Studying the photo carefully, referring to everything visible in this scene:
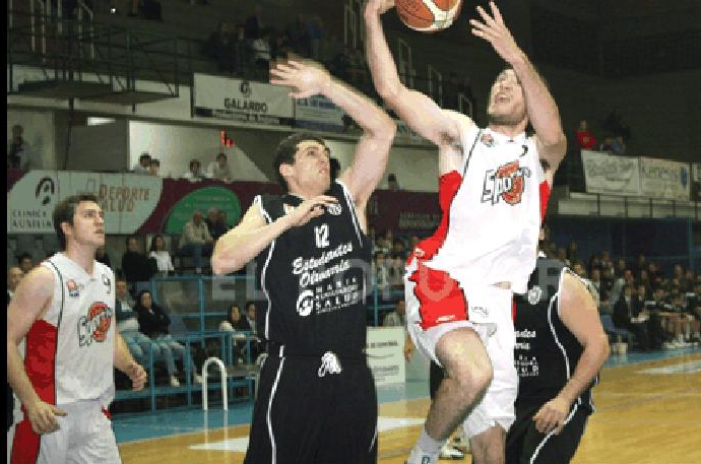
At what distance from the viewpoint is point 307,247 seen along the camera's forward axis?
502 cm

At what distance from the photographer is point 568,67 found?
26.5m

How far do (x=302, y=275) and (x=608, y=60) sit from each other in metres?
23.9

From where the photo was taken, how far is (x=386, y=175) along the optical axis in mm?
19740

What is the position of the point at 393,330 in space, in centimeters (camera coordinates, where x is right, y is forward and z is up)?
(53, 1352, -120)

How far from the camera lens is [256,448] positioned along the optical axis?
15.4 feet

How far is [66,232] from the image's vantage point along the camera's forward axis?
218 inches

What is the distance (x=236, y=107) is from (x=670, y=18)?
48.9ft

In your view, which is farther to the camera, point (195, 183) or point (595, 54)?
point (595, 54)

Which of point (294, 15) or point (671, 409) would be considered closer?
point (671, 409)

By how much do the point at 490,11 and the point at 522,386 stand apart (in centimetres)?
1882

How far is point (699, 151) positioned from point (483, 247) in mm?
22941

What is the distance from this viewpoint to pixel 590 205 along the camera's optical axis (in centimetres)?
2185

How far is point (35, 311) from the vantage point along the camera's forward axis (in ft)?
17.4

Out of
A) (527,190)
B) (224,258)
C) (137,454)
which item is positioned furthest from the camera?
(137,454)

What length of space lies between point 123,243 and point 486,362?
10322 millimetres

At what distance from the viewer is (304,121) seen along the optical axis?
18.0 metres

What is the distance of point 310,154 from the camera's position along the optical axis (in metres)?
5.11

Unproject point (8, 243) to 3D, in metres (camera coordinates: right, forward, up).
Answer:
(-3.69, 11.98, -0.12)

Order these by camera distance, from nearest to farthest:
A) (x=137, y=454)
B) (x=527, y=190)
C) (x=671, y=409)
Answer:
(x=527, y=190) → (x=137, y=454) → (x=671, y=409)

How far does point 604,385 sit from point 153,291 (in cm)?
600

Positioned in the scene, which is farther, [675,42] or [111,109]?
[675,42]

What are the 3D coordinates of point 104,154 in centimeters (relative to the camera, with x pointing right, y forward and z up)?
(-350, 1574, 110)
